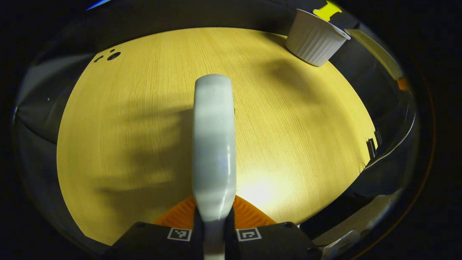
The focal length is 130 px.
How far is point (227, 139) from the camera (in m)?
0.111
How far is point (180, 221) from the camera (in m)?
0.087
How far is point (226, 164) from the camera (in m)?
0.104
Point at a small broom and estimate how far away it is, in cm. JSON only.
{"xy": [213, 144], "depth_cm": 10.8}
